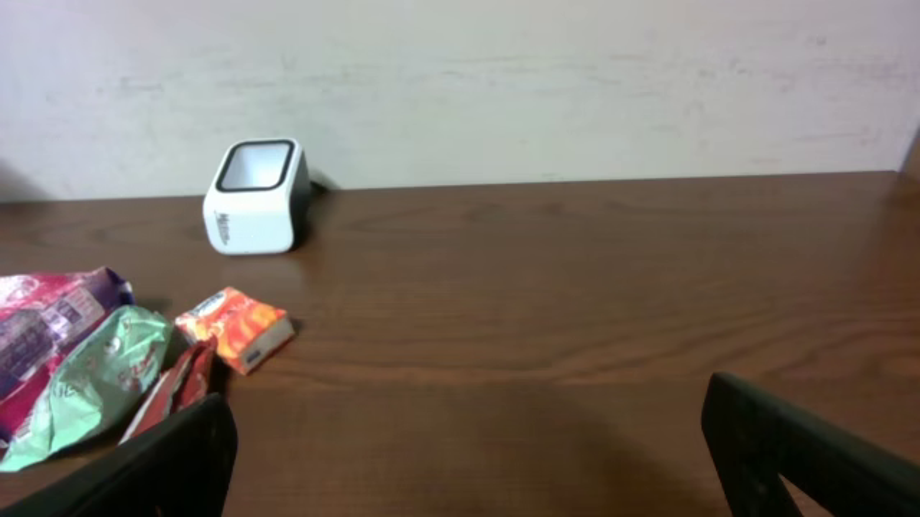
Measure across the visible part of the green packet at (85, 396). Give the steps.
Actual size ≈ 4.5 cm
Edge pixels: (56, 370), (114, 422)
Size in pixels = sqrt((114 - 56)^2 + (422 - 370)^2) = 78 px
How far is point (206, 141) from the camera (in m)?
0.59
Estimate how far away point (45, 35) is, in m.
0.53
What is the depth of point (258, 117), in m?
0.57
